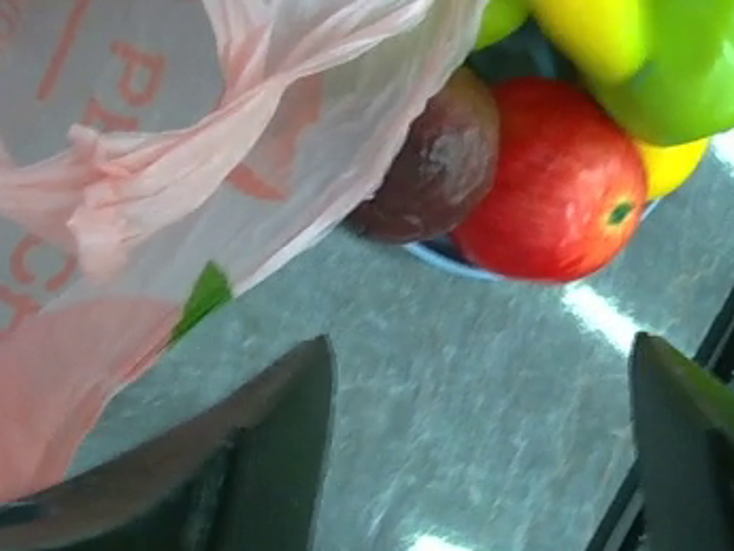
If the gripper were lined up over the red apple but meant to reach the dark purple fruit at (441, 173), which way should it shift in the image, right or left?
A) left
B) right
A
From the camera's perspective, is 'to the left of the dark purple fruit at (441, 173)' a wrong description of where the red apple is?
A) yes
B) no
A
